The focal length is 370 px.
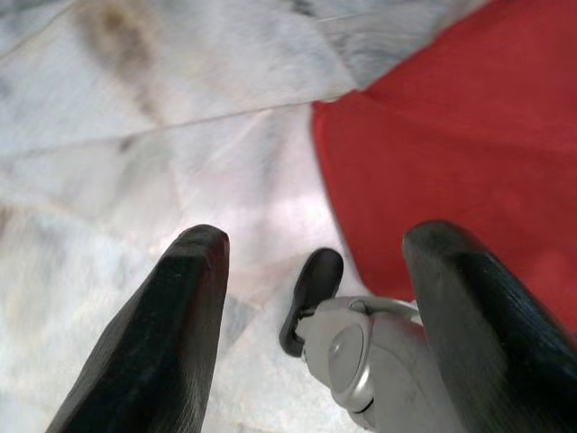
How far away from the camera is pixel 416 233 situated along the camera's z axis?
9.8cm

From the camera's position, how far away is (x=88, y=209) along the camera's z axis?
60.6 centimetres

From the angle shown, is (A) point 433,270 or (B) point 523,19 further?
(B) point 523,19

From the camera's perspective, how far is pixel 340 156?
56.5 centimetres

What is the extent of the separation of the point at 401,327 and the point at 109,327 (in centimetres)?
22.9

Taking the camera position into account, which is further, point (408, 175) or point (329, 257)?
point (329, 257)

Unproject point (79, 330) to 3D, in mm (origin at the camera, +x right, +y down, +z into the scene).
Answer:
(-349, 185, 603)

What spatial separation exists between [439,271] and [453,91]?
1.199 feet

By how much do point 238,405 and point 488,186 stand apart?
0.52 meters

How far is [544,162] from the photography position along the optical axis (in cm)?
33.4

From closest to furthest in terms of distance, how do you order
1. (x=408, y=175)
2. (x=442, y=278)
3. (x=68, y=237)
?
(x=442, y=278) < (x=408, y=175) < (x=68, y=237)

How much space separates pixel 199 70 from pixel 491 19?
17.77 inches

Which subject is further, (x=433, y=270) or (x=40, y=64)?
(x=40, y=64)

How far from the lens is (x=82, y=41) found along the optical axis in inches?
24.09

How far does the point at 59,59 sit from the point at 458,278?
2.417 ft

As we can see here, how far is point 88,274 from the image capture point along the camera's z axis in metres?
0.60

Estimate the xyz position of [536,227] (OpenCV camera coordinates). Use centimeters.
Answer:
(23.7, 0.8, 34.8)

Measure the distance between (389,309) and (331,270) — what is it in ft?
0.91

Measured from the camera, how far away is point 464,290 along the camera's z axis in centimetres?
6.9

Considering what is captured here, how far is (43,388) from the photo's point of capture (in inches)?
23.65

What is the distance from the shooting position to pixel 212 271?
0.258 ft

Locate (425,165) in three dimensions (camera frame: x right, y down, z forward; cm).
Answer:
(15.9, -6.2, 42.7)

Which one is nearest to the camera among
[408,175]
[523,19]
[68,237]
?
[523,19]
